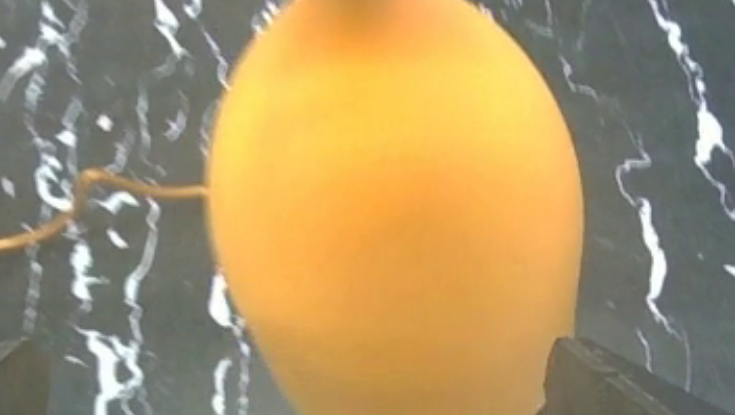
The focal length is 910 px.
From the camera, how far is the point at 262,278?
0.523ft

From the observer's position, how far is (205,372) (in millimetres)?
406

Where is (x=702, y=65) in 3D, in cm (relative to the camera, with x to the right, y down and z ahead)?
(16.3, -6.9, 45.6)

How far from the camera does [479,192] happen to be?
15.0cm

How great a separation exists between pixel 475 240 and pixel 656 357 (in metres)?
0.270

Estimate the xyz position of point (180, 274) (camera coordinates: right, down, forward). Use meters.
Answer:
(-0.090, 0.032, 0.428)

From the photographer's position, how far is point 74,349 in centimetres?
41.6

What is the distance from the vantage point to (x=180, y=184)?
1.473ft

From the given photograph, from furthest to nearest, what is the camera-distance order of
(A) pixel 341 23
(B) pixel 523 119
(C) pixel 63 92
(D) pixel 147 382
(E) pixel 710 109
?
(C) pixel 63 92, (E) pixel 710 109, (D) pixel 147 382, (B) pixel 523 119, (A) pixel 341 23

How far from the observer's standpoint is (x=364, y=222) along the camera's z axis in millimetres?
147

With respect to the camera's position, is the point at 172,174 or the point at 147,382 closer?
the point at 147,382

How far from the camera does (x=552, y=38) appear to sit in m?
0.469

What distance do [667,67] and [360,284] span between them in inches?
13.63

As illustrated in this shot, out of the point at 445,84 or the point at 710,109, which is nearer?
the point at 445,84

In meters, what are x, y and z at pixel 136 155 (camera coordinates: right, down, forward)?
(-0.119, -0.027, 0.458)

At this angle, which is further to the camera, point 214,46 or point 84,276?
point 214,46

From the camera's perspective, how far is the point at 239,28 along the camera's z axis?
1.601 ft

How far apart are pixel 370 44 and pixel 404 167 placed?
0.065 ft

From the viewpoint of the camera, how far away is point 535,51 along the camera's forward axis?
467 mm

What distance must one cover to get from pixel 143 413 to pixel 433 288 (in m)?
0.279

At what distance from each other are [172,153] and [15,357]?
33.6 cm

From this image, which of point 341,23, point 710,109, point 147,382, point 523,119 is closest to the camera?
point 341,23

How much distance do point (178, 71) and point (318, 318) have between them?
34.4 centimetres
